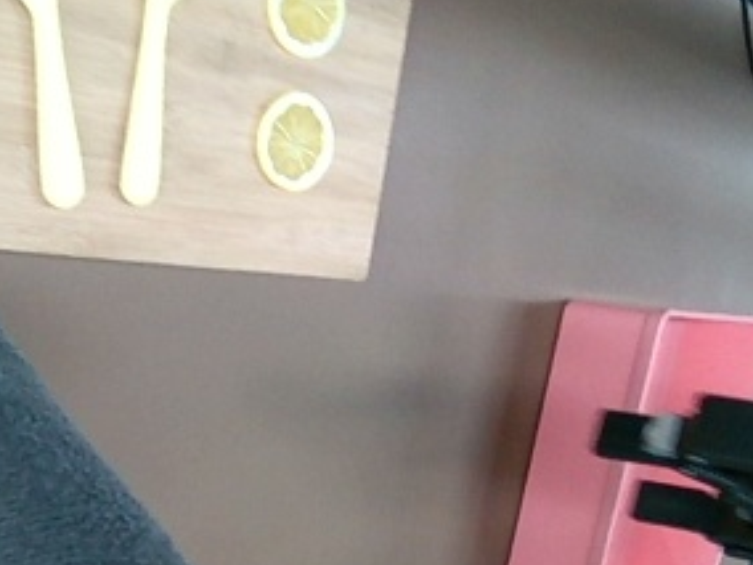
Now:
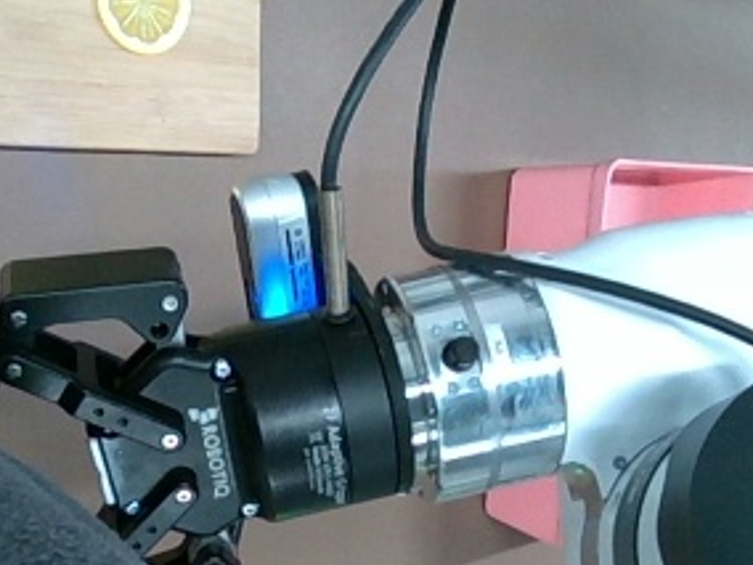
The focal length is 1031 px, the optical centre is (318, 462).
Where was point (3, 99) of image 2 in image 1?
[167, 224]
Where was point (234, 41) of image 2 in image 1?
[362, 180]
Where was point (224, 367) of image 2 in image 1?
moved
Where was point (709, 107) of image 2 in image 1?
[733, 251]
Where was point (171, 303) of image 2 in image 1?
moved
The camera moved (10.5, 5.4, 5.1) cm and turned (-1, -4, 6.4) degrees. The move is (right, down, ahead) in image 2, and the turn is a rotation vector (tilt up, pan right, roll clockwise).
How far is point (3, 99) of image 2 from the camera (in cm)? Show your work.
Match in image 1: (167, 224)
Lens distortion: small
Corrected for the turn = (167, 224) rotated by (1, 4, -6.4) degrees = (213, 221)
Parallax in x = 213 - 3 = 210 px
Pixels from centre = 213 - 318 = -105 px
Depth = (focal length * move right - pixels from centre * move ahead) / parallax = (1031 * 10.5 - (-105) * 5.1) / 210 = (10825.5 - (-535.5)) / 210 = 11361 / 210 = 54.1 cm
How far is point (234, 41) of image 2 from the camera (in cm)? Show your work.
Match in image 1: (362, 180)
Lens distortion: small
Corrected for the turn = (362, 180) rotated by (1, 4, -6.4) degrees = (402, 152)
Parallax in x = 402 - 234 = 168 px
Pixels from centre = 402 - 318 = 84 px
Depth = (focal length * move right - pixels from centre * move ahead) / parallax = (1031 * 10.5 - 84 * 5.1) / 168 = (10825.5 - 428.4) / 168 = 10397.1 / 168 = 61.9 cm
